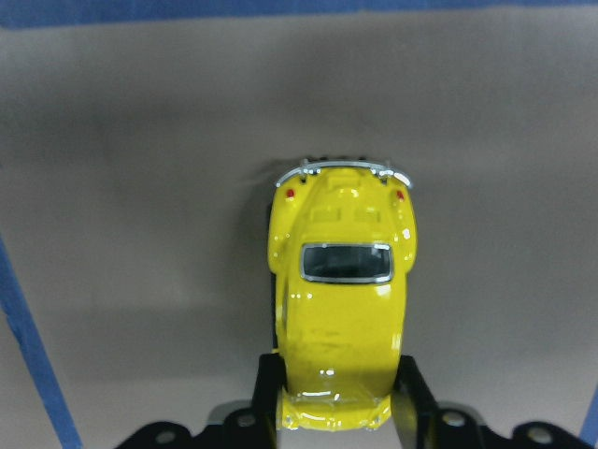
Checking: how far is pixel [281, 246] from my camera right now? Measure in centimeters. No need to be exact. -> 14 cm
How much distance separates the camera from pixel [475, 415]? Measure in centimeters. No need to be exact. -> 20 cm
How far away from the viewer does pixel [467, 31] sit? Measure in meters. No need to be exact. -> 0.13 m
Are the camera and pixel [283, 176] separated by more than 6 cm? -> Yes
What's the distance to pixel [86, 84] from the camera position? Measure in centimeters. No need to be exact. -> 13 cm
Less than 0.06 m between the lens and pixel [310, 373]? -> No
